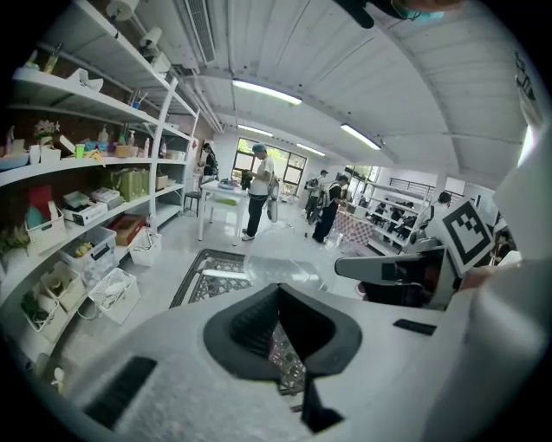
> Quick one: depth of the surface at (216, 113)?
320.5 cm
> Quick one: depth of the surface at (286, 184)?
513.1 cm
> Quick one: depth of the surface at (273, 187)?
193.0 cm
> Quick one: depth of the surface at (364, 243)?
251.5 cm
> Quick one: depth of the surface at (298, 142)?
461.7 cm
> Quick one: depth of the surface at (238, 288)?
47.2 cm
